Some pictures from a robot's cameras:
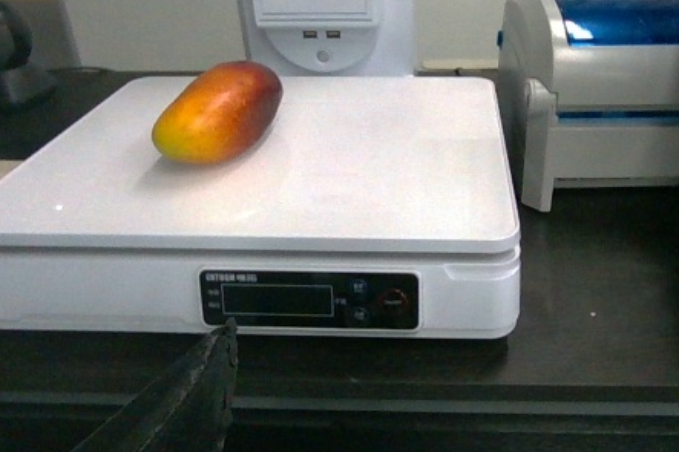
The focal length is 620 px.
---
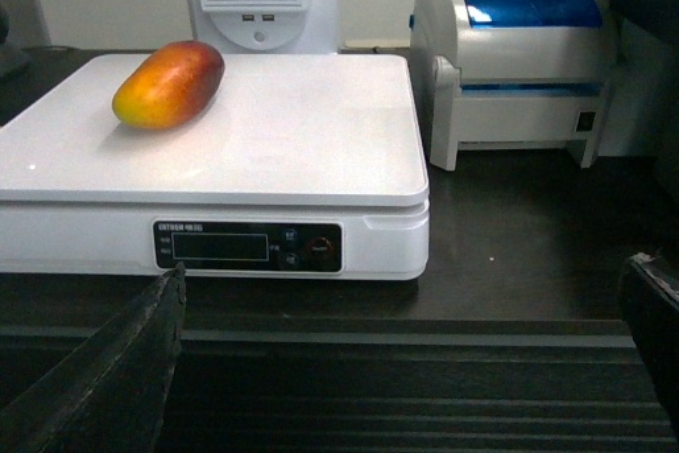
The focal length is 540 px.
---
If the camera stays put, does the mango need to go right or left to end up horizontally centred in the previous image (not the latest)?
right
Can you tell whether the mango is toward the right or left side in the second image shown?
left
